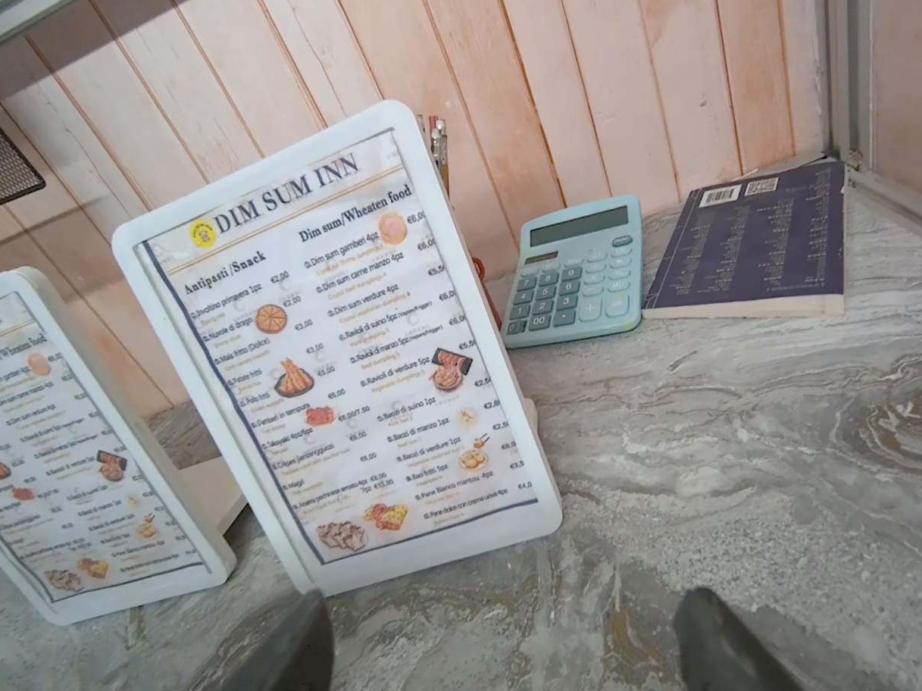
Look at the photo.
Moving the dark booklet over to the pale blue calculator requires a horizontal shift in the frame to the left.
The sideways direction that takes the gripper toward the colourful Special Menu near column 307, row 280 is left.
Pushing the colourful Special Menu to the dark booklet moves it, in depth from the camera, farther
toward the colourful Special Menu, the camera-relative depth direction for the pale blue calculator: closer
